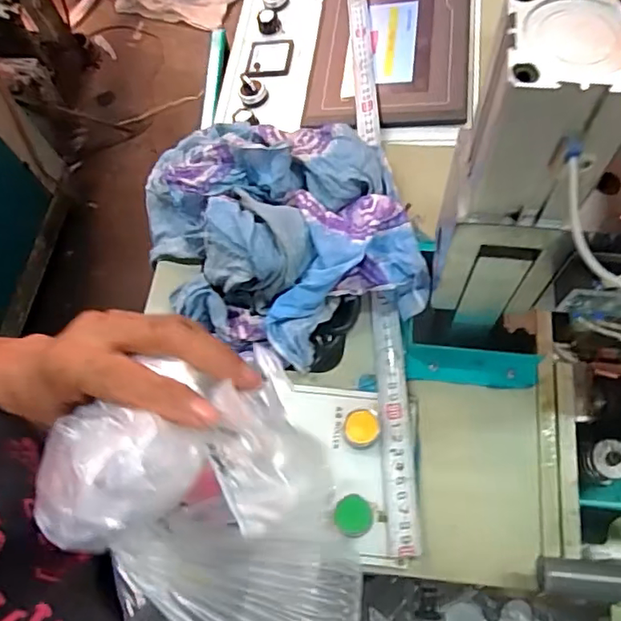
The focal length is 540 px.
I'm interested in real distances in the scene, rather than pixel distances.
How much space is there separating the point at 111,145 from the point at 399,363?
1.742 metres

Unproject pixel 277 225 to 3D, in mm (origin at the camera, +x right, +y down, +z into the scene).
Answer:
(-23, -61, 394)

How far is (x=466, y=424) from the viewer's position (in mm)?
407

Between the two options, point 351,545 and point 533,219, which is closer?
point 533,219

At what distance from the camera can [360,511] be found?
36.9 centimetres

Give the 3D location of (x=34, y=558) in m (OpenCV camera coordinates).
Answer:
(-0.147, 0.133, 0.302)

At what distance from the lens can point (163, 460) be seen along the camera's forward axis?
23.1cm

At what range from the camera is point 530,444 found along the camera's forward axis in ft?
1.286

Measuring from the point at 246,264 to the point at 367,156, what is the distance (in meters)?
0.144

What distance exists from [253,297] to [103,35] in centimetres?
206.6

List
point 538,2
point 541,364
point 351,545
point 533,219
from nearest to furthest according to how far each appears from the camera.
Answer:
point 538,2 → point 533,219 → point 351,545 → point 541,364

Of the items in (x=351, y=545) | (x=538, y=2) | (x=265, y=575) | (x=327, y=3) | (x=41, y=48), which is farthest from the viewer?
(x=41, y=48)

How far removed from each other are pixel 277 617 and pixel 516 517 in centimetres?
17.8

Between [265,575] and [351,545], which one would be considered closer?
[265,575]

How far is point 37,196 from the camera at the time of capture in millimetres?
1427

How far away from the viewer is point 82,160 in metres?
1.890

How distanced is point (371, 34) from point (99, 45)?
1854 mm

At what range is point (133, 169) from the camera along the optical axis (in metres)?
1.871

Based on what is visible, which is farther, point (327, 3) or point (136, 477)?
point (327, 3)

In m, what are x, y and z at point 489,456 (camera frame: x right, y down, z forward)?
(0.133, 0.109, 0.395)

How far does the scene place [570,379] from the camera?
0.408 m

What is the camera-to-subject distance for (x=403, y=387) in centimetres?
41.3

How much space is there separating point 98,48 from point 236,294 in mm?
2011
